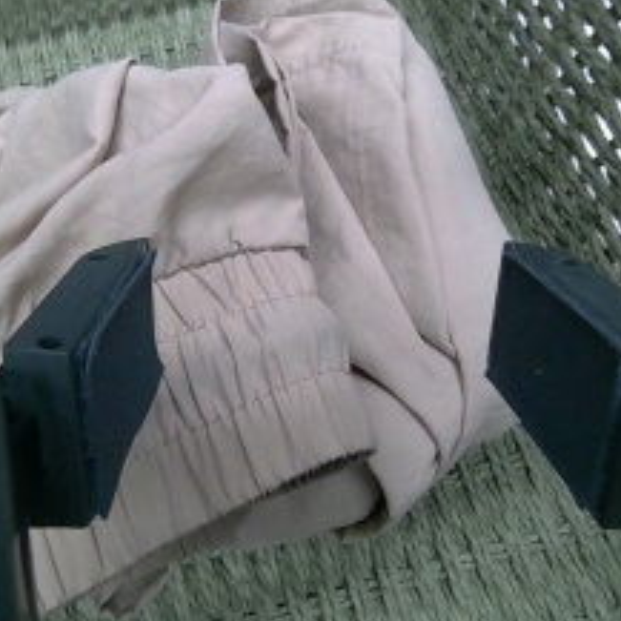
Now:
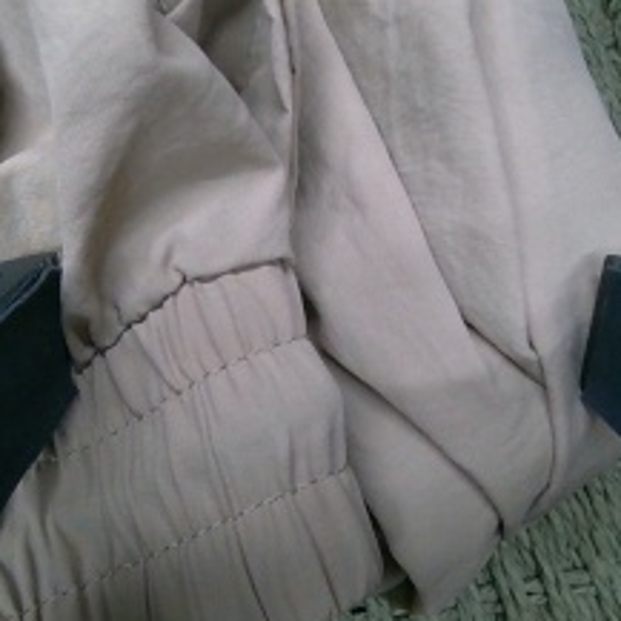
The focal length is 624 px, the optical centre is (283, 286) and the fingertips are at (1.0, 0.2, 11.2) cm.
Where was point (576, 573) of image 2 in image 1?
[494, 545]
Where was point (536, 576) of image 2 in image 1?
[467, 549]
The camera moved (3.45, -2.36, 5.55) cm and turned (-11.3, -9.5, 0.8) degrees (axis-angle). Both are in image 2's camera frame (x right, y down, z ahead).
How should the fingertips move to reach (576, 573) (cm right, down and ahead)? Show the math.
In image 1: (494, 545)
Lens distortion: small
With the camera's turn undone = (494, 545) rotated by (11.3, 9.5, -0.8) degrees = (603, 419)
Disparity in y = 419 − 573 = -154 px
Pixels from centre = 419 − 286 = 133 px
Depth = (focal length × move down − pixels from centre × move ahead) ÷ disparity = (624 × (-2.36) − 133 × 5.55) ÷ (-154) = (-1472.64 − 738.15) ÷ (-154) = -2210.79 ÷ (-154) = 14.4 cm
Right of the camera = (x − centre x) × depth ÷ focal length = (576 − 283) × 14.4 ÷ 624 = 6.8 cm
Down from the camera = (y − centre y) × depth ÷ focal length = (573 − 286) × 14.4 ÷ 624 = 6.6 cm
From the fingertips = (right, down, depth) − fingertips = (6.8, 6.6, 14.4) − (1.0, 0.2, 11.2) = (5.8, 6.4, 3.2) cm
Would closing now pinch that exact spot? no
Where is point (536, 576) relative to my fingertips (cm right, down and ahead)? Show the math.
In image 1: (467, 549)
Lens distortion: small
With the camera's turn undone = (467, 549) rotated by (11.3, 9.5, -0.8) degrees = (574, 422)
Disparity in y = 422 − 576 = -154 px
Pixels from centre = 422 − 286 = 136 px
Depth = (focal length × move down − pixels from centre × move ahead) ÷ disparity = (624 × (-2.36) − 136 × 5.55) ÷ (-154) = (-1472.64 − 754.8) ÷ (-154) = -2227.44 ÷ (-154) = 14.5 cm
Right of the camera = (x − centre x) × depth ÷ focal length = (536 − 283) × 14.5 ÷ 624 = 5.9 cm
Down from the camera = (y − centre y) × depth ÷ focal length = (576 − 286) × 14.5 ÷ 624 = 6.7 cm
From the fingertips = (right, down, depth) − fingertips = (5.9, 6.7, 14.5) − (1.0, 0.2, 11.2) = (4.9, 6.5, 3.3) cm
Would closing now pinch that exact spot? no
